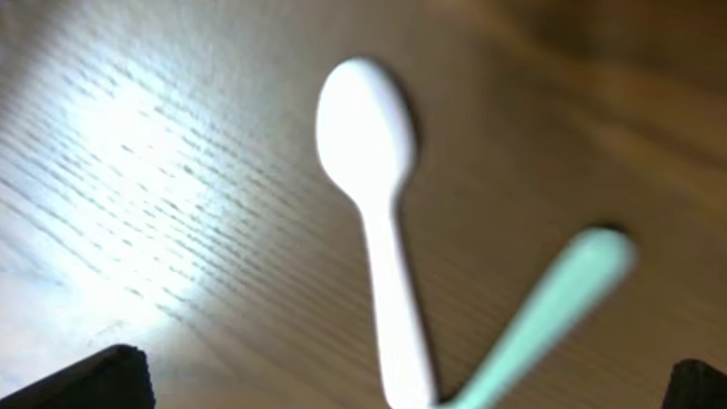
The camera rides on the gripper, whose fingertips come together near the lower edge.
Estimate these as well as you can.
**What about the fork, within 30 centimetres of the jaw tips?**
yes

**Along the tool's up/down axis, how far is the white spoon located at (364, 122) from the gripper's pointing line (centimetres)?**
up 1.2 centimetres

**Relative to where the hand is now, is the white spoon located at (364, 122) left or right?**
left

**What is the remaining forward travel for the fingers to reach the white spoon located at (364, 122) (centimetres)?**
about 12.3 centimetres

